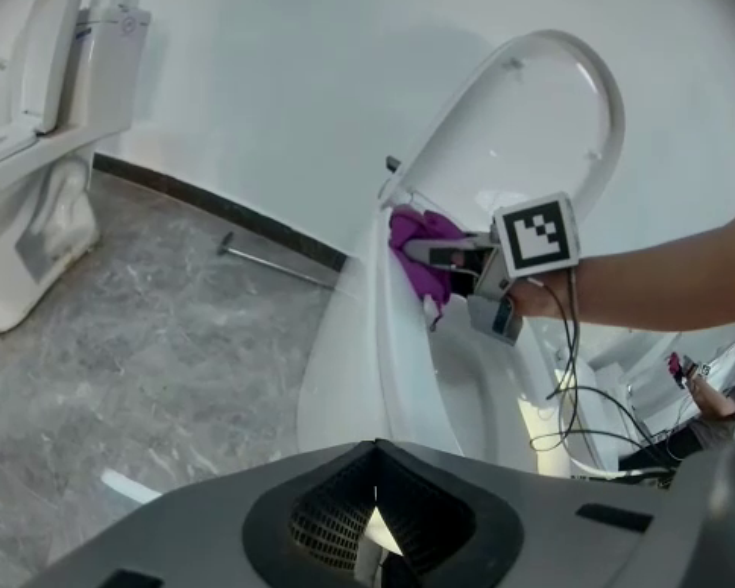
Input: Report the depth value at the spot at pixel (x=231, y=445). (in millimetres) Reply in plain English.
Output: Roughly 408 mm from the viewpoint.
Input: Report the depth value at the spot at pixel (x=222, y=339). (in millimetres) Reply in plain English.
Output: Roughly 570 mm from the viewpoint.
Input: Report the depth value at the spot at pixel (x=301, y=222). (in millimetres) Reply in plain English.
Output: Roughly 888 mm from the viewpoint.
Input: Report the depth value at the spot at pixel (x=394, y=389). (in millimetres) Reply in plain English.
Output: Roughly 174 mm from the viewpoint.
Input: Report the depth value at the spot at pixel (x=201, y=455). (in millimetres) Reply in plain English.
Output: Roughly 362 mm from the viewpoint.
